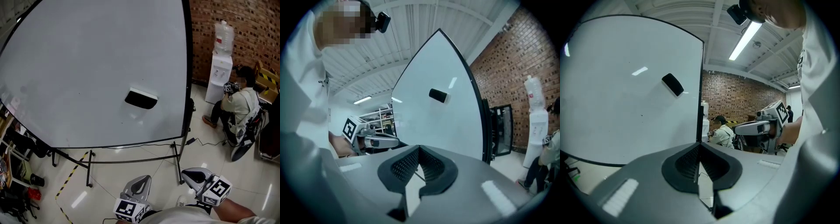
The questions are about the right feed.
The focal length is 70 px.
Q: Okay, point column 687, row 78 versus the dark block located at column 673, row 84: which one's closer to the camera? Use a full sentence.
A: Between point column 687, row 78 and the dark block located at column 673, row 84, the one that comes first in depth is the dark block located at column 673, row 84.
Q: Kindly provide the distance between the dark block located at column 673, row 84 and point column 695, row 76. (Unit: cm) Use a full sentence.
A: The real-world distance between the dark block located at column 673, row 84 and point column 695, row 76 is approximately 19.3 cm.
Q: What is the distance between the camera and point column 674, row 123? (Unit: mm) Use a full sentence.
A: Relative to the camera, point column 674, row 123 sits at a depth of 340 mm.
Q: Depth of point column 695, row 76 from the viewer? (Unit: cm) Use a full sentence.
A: From the lens, point column 695, row 76 is about 41.1 cm away.
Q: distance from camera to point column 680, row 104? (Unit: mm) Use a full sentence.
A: Point column 680, row 104 has a depth from the camera of 359 mm.
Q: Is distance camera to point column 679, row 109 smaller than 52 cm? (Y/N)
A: Y
